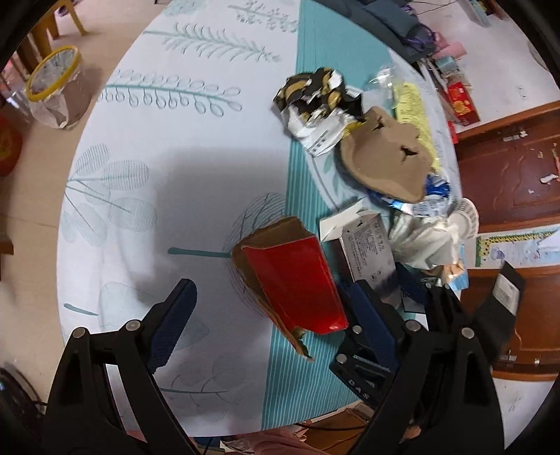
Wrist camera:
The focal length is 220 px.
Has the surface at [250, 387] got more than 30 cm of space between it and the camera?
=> no
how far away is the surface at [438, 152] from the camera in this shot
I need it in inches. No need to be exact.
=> approx. 13 in
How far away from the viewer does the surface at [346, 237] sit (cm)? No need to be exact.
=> approx. 18 cm
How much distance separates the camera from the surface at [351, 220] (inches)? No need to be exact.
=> approx. 8 in
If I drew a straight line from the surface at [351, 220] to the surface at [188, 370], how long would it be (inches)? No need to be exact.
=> approx. 8 in
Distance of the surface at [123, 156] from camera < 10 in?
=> yes
